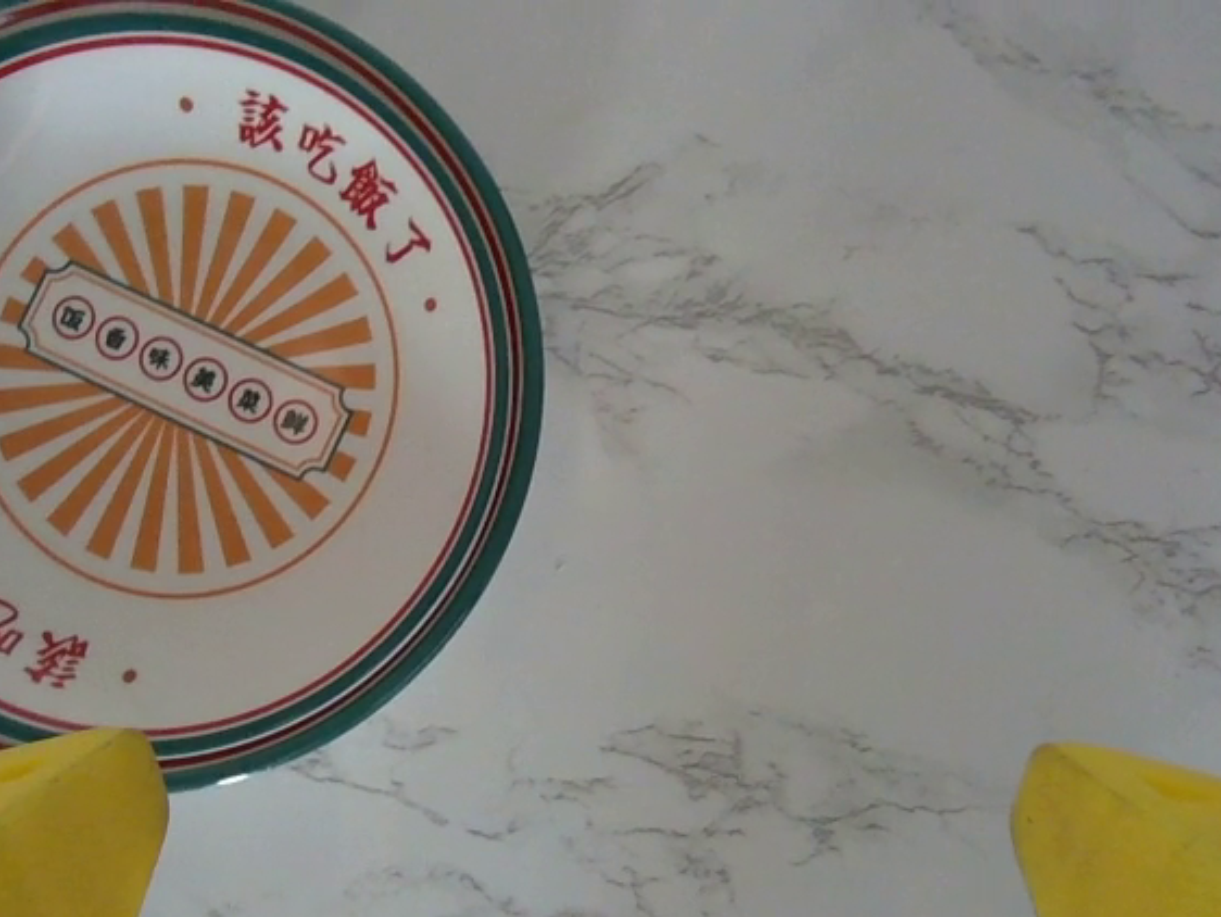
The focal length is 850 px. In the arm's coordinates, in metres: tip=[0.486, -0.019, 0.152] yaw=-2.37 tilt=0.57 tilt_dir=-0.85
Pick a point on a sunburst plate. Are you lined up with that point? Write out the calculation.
Sunburst plate: at (194, 370)
Going straight down, the gripper lands at: (575, 653)
Error right in the picture ≈ -0.099 m
Error up in the picture ≈ 0.072 m
Picture right, in the arm's axes = (cos(yaw), sin(yaw)) = (cos(-2.37), sin(-2.37)) = (-0.717, -0.697)
Picture up, in the arm's axes = (-sin(yaw), cos(yaw)) = (0.697, -0.717)
Move = error right × picture right + error up × picture up = -0.099 × (-0.717, -0.697) + 0.072 × (0.697, -0.717) = (0.121, 0.017) m
Goal = tip + move = (0.486, -0.019) + (0.121, 0.017) = (0.607, -0.002) m
Distance to move = √(0.121² + 0.017²) = 0.122 m
Lined up (within 0.02 m)? 0.122 ≥ 0.02, so no
